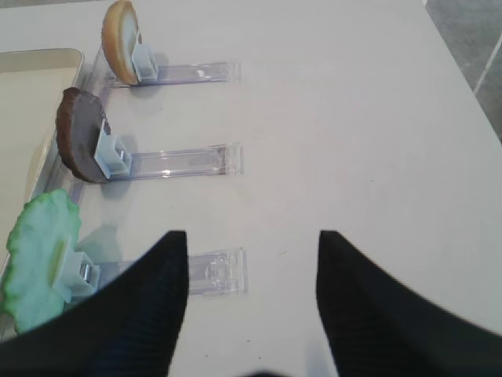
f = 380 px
> Left or right: which way must the jaws travel to line up with the lettuce leaf seen at column 39, row 254?
left
> how much further does the gripper need to advance to be level with the lettuce leaf seen at column 39, row 254
Answer in cm.
12.5
